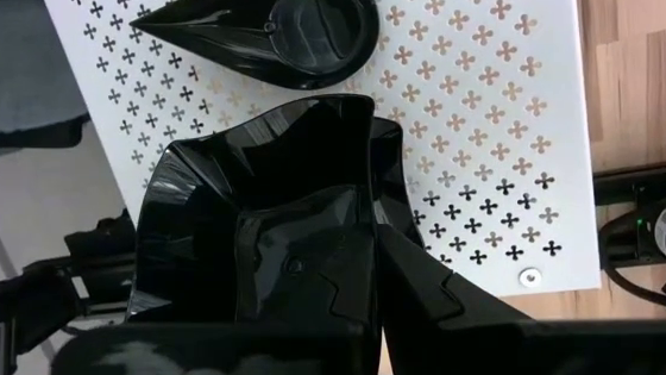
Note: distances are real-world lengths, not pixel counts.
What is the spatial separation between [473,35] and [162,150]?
15.9 centimetres

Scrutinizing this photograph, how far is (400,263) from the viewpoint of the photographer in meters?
0.080

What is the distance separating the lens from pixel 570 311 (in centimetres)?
32.6

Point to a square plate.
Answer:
(263, 193)

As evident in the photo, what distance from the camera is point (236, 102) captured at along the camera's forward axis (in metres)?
0.183

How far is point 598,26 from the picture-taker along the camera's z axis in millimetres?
264

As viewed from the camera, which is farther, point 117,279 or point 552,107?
point 117,279

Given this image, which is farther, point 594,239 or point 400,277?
point 594,239

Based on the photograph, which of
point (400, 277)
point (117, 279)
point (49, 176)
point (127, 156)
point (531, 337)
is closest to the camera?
point (531, 337)

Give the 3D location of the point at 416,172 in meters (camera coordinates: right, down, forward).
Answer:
(0.038, -0.007, 0.173)

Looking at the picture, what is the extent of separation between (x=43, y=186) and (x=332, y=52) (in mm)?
1673

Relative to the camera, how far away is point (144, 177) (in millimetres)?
208

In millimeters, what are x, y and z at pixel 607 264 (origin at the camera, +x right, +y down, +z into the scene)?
(216, 61, 295)

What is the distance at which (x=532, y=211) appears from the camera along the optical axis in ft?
0.545

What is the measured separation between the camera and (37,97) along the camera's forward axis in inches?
27.23

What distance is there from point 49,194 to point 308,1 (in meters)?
1.670

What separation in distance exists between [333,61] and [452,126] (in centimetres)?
5.7

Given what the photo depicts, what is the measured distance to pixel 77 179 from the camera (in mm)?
1398
